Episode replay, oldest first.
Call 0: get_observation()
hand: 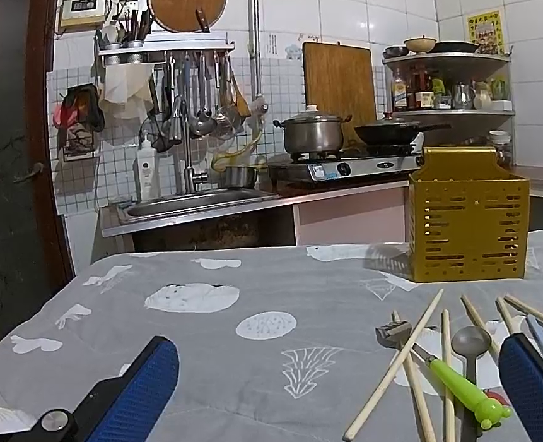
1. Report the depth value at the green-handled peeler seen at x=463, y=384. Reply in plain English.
From where the picture was taken, the green-handled peeler seen at x=463, y=384 is about 226 mm away.
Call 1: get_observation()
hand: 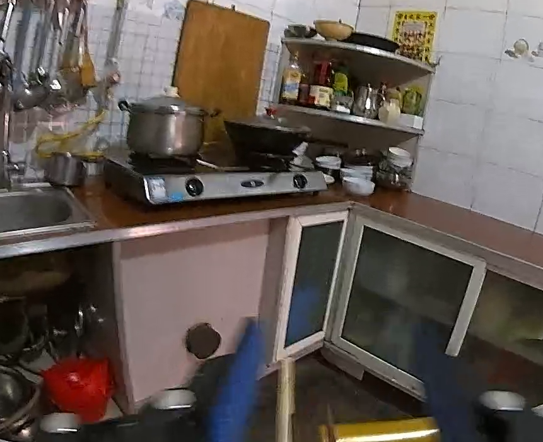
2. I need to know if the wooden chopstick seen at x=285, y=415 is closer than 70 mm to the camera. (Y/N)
N
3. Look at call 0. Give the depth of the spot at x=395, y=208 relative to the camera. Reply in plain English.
From the lens, the spot at x=395, y=208 is about 1529 mm away.
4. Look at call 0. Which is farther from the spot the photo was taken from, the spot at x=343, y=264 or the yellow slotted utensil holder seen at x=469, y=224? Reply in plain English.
When the spot at x=343, y=264 and the yellow slotted utensil holder seen at x=469, y=224 are compared by camera distance, the farther is the spot at x=343, y=264.
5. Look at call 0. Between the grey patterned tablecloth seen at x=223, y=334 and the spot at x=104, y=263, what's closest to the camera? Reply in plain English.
Between the grey patterned tablecloth seen at x=223, y=334 and the spot at x=104, y=263, the one that comes first in depth is the grey patterned tablecloth seen at x=223, y=334.
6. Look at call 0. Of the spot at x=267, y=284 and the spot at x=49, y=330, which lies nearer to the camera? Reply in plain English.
Comparing the spot at x=267, y=284 with the spot at x=49, y=330, the nearer to the camera is the spot at x=49, y=330.
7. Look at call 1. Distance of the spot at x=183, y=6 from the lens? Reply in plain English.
The distance between the lens and the spot at x=183, y=6 is 1319 mm.
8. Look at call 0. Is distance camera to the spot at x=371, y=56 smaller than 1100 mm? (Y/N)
N
